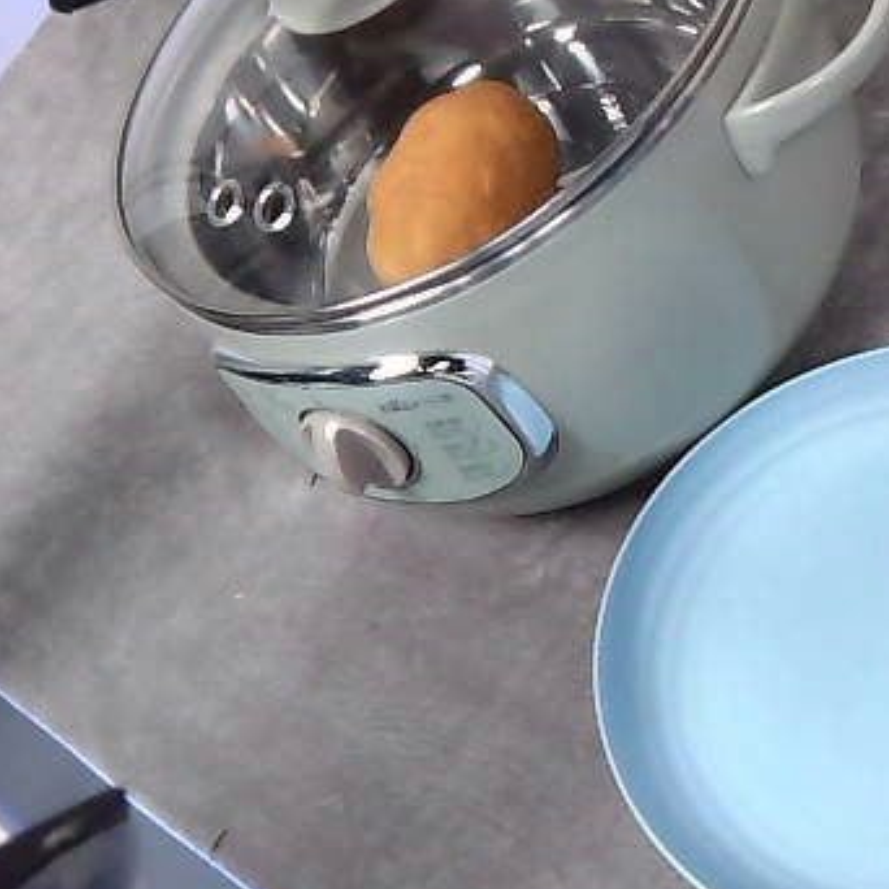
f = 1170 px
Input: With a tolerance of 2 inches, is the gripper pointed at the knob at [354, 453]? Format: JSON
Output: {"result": false}
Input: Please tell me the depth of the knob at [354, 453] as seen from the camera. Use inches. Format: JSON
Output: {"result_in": 15.1}
